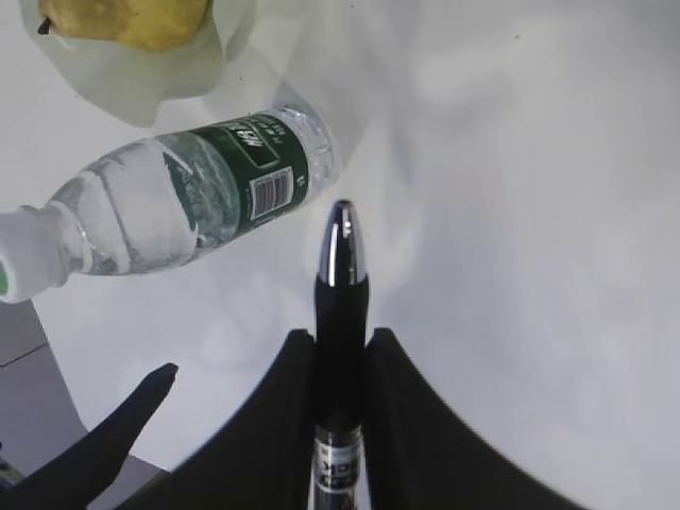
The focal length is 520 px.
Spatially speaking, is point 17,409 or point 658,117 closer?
point 658,117

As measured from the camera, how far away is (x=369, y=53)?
270 millimetres

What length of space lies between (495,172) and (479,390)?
0.131 m

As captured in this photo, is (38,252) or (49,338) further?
(49,338)

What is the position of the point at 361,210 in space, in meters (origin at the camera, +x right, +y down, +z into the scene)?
(0.012, -0.014, 0.309)

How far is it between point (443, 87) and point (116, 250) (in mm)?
165

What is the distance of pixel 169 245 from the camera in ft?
0.714

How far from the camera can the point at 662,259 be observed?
224 mm

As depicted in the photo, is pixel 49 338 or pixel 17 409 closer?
pixel 49 338

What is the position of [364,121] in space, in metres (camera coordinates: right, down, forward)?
(0.013, -0.062, 0.286)

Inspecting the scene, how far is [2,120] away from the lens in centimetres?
53.9

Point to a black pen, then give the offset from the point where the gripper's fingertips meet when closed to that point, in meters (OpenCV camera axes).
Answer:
[340, 276], offset (0.001, -0.017, -0.020)

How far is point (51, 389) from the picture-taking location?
1192 millimetres

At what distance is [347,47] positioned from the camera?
0.276 m

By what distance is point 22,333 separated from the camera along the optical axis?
1.155 meters

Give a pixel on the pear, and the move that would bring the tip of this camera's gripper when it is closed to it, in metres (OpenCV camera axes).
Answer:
(129, 19), offset (-0.112, -0.140, 0.158)

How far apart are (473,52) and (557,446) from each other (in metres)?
0.212

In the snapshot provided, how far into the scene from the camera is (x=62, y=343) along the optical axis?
66.0 centimetres

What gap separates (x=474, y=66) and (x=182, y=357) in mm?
384
